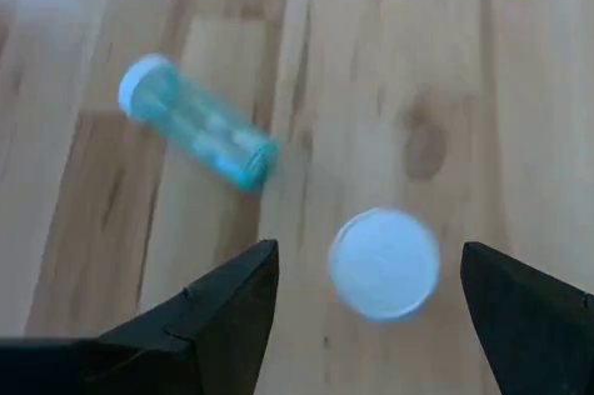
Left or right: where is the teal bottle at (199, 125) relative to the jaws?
left
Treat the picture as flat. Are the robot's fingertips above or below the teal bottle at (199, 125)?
below
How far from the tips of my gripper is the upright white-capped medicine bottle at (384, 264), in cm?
about 1.2 centimeters
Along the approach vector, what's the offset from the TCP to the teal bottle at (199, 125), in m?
about 0.063 meters
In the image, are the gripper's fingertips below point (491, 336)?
no
